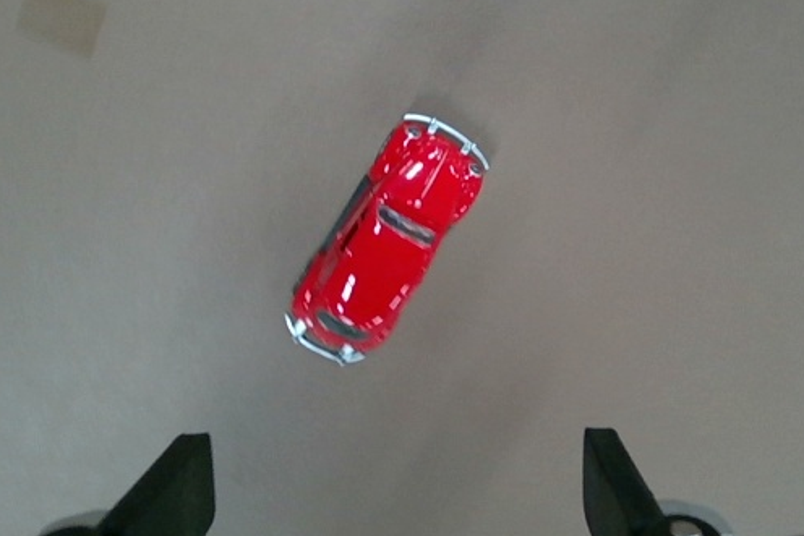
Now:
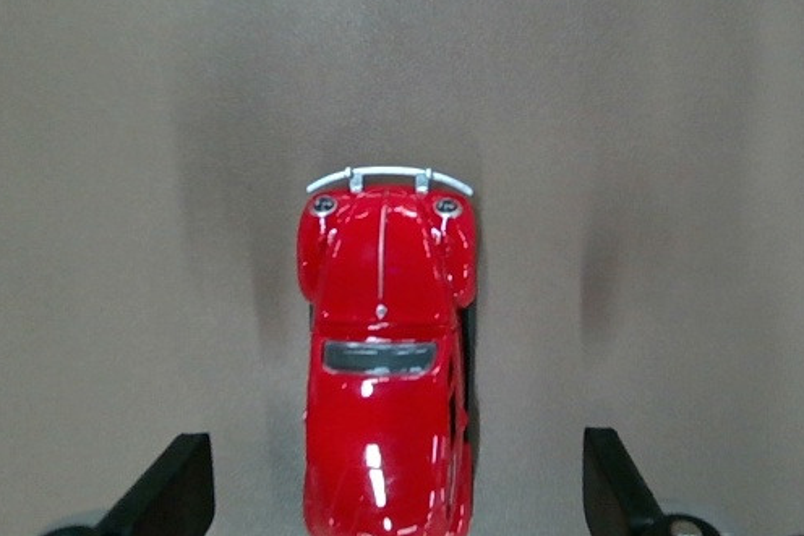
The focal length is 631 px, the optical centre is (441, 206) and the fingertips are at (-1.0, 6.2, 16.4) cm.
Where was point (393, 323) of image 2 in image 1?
[420, 213]
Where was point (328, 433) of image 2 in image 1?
[352, 253]
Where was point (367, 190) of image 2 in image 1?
[437, 136]
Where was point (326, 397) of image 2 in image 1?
[364, 233]
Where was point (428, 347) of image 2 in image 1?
[430, 234]
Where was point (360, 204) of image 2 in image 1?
[431, 143]
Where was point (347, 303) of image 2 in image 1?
[403, 191]
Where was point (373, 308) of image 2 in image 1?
[414, 200]
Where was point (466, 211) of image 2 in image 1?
[483, 176]
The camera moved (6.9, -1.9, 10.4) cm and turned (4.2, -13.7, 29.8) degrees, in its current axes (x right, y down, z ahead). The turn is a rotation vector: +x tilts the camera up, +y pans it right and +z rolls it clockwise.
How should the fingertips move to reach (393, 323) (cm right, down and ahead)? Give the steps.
In image 1: (420, 213)
Lens distortion: small
Corrected for the turn = (420, 213) rotated by (-4.2, 13.7, -29.8) degrees = (585, 229)
Disparity in x = 585 - 393 = 192 px
Pixels from centre = 585 - 441 = 144 px
Depth = (focal length * move right - pixels from centre * move ahead) / disparity = (631 * 6.9 - 144 * 10.4) / 192 = (4353.9 - 1497.6) / 192 = 2856.3 / 192 = 14.9 cm
Right of the camera = (x - centre x) * depth / focal length = (393 - 441) * 14.9 / 631 = -1.1 cm
Down from the camera = (y - centre y) * depth / focal length = (323 - 206) * 14.9 / 631 = 2.8 cm
From the fingertips = (right, down, depth) - fingertips = (-1.1, 2.8, 14.9) - (-1.0, 6.2, 16.4) = (-0.1, -3.4, -1.5) cm
Between the fingers? no
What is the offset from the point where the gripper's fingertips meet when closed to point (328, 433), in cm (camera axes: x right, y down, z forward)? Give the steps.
In image 1: (352, 253)
Lens distortion: small
Corrected for the turn = (352, 253) rotated by (-4.2, 13.7, -29.8) degrees = (544, 298)
Disparity in x = 544 - 328 = 216 px
Pixels from centre = 544 - 441 = 103 px
Depth = (focal length * move right - pixels from centre * move ahead) / disparity = (631 * 6.9 - 103 * 10.4) / 216 = (4353.9 - 1071.2) / 216 = 3282.7 / 216 = 15.2 cm
Right of the camera = (x - centre x) * depth / focal length = (328 - 441) * 15.2 / 631 = -2.7 cm
Down from the camera = (y - centre y) * depth / focal length = (433 - 206) * 15.2 / 631 = 5.5 cm
From the fingertips = (right, down, depth) - fingertips = (-2.7, 5.5, 15.2) - (-1.0, 6.2, 16.4) = (-1.7, -0.7, -1.2) cm
Between the fingers? yes
